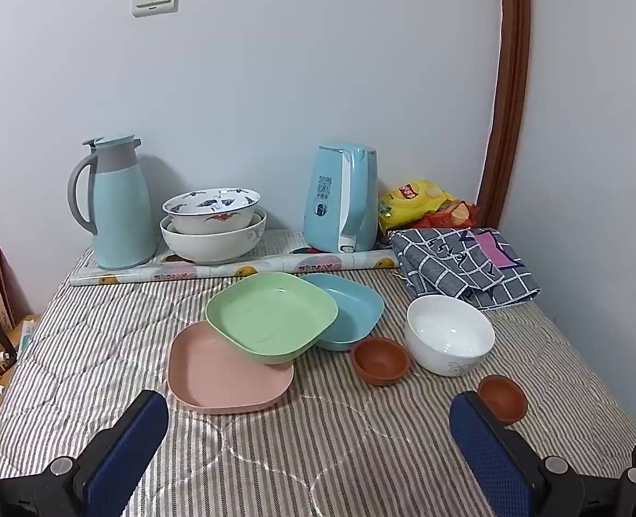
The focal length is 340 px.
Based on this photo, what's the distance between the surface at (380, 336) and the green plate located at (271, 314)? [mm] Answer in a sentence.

The distance of the surface at (380, 336) from the green plate located at (271, 314) is about 143 mm.

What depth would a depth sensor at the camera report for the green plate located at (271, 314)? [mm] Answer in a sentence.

Measured from the camera, the green plate located at (271, 314) is 428 mm away.

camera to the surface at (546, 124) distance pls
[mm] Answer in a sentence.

The surface at (546, 124) is at a depth of 607 mm.

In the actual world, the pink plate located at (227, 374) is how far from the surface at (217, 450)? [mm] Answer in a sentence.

A string stretched from the pink plate located at (227, 374) to the surface at (217, 450) would measure 103 mm.

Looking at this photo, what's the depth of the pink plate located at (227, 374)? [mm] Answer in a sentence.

Looking through the camera, the pink plate located at (227, 374) is about 370 mm away.

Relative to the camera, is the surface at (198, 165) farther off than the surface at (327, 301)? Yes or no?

Yes.

